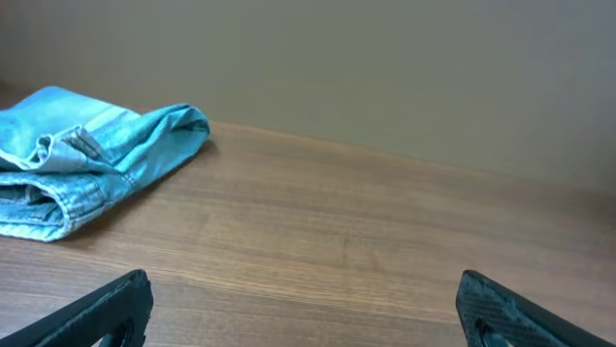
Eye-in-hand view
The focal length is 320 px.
**Give me the range from the camera to the spot at (102, 151). [metres]**
0.328 metres

**How much farther into the scene does the spot at (394, 76) lie than the spot at (116, 116)? [metres]**
0.095 metres

**Which is farther away in this picture, the spot at (537, 299) or the spot at (372, 28)?**
The spot at (372, 28)

**depth of the spot at (280, 149)
[metres]**
0.559 metres

